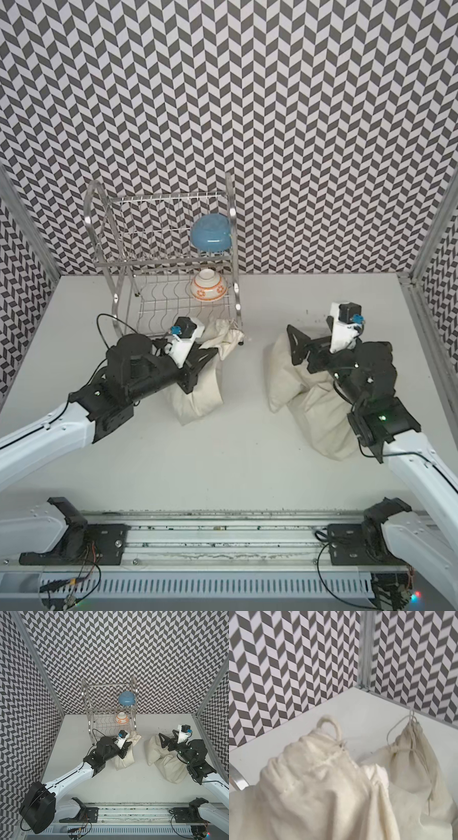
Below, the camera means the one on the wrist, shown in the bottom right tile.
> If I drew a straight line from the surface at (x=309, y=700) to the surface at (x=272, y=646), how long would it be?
18.5 cm
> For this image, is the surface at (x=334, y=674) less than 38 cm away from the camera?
no
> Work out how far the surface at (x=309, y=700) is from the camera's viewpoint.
69.7 cm
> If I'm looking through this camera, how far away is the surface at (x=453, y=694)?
67.8 cm
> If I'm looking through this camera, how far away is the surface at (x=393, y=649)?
73.6 cm
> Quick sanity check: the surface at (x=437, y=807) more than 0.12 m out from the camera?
yes
